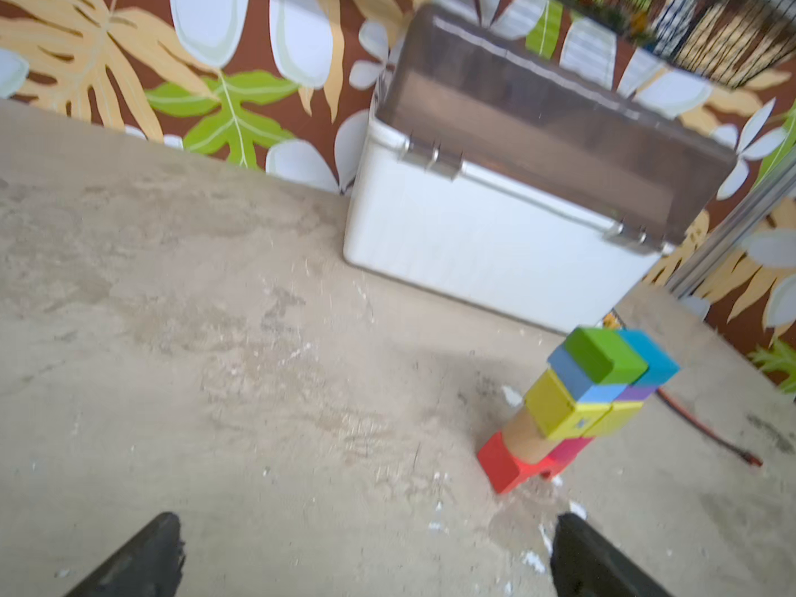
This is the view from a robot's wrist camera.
1. If the green cube at 613,365 slid sideways at a constant speed, which way, left or right, would get it out of the photo sooner?
right
2. Suppose someone stood far beyond both objects, looking straight back toward the camera. Which would be farther from them, the brown lid at 479,97 or the green cube at 613,365?
the green cube
3. Would nudging the brown lid at 479,97 leftward in the camera's view give it more room from the green cube at 613,365?
yes
4. After a vertical flip of this frame, where would the tan cylinder at 527,445 appear: left or right?
right
